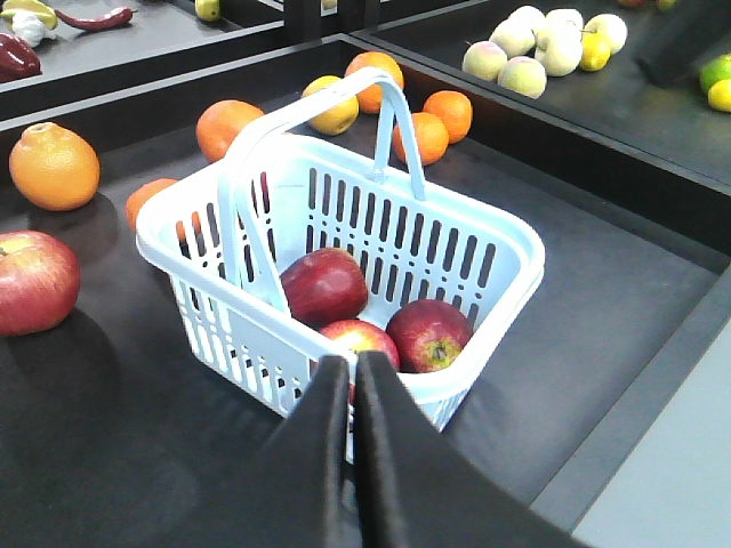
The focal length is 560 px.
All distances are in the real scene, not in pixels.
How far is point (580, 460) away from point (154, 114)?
27.12 inches

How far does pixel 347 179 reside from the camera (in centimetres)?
50.1

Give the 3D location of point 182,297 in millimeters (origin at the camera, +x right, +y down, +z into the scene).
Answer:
(-120, 35, 419)

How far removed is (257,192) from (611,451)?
347 millimetres

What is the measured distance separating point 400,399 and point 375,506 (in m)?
0.023

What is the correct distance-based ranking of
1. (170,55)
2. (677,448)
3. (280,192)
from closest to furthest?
(677,448) → (280,192) → (170,55)

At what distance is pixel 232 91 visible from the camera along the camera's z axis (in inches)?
34.50

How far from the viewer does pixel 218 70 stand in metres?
0.846

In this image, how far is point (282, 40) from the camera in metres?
1.023

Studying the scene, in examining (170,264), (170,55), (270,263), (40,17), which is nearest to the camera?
(270,263)

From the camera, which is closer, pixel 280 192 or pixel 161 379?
pixel 161 379

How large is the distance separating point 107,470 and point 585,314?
454 mm

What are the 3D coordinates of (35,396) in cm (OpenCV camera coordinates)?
(-25.3, 12.1, 47.0)

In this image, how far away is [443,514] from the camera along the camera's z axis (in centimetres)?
6.2

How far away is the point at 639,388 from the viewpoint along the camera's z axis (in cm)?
41.2

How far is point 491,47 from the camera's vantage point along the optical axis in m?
0.985

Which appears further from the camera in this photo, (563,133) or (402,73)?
(402,73)

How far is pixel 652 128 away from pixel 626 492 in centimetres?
70.2

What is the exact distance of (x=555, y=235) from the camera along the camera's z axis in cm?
67.2

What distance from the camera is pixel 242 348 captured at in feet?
1.348

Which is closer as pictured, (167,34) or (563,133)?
(563,133)

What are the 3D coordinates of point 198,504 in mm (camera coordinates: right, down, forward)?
(-103, 182, 406)

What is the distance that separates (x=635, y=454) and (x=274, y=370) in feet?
0.890
